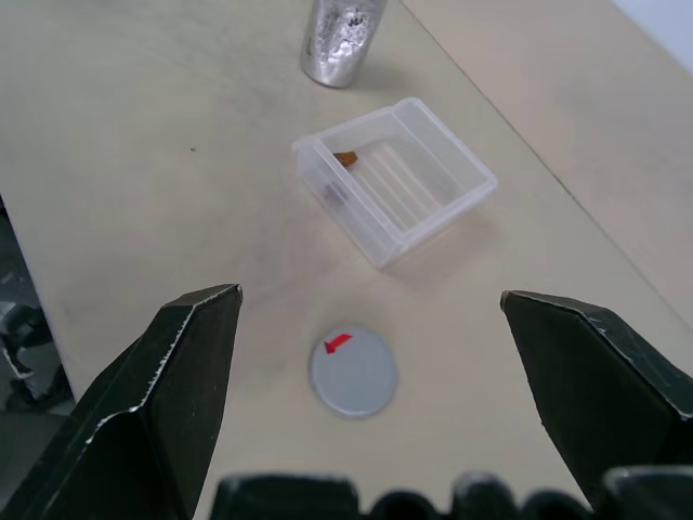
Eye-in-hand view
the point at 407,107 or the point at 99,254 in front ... The point at 99,254
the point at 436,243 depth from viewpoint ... 30.8 cm
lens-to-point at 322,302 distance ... 26.0 cm
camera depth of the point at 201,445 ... 7.5 cm
